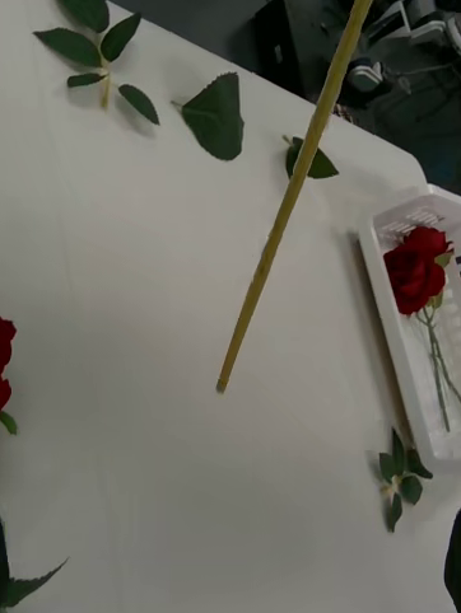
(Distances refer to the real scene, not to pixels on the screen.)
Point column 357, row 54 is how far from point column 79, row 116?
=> 226.1 cm.
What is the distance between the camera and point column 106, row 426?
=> 34.8 cm.
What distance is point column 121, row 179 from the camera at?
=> 41.4 cm.
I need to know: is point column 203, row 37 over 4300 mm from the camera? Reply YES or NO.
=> NO.
